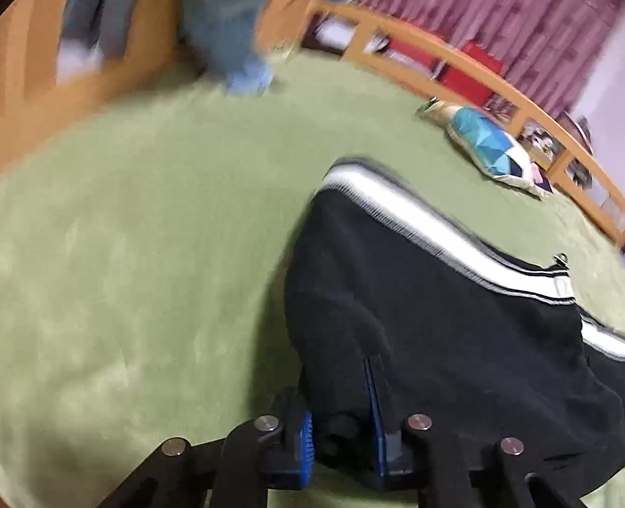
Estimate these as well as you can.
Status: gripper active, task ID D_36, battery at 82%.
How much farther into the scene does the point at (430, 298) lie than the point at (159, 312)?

Roughly 57 mm

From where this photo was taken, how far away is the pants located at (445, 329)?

Roughly 195 mm

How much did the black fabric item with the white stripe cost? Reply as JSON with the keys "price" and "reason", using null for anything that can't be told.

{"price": null, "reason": "The photo doesn't show what the item cost."}

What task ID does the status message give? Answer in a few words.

Task ID D_36

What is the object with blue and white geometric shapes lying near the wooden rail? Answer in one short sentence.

It is a patterned pillow.

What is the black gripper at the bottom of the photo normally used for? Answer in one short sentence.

It is used for grasping and holding objects.

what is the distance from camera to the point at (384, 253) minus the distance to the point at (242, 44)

Roughly -217 mm

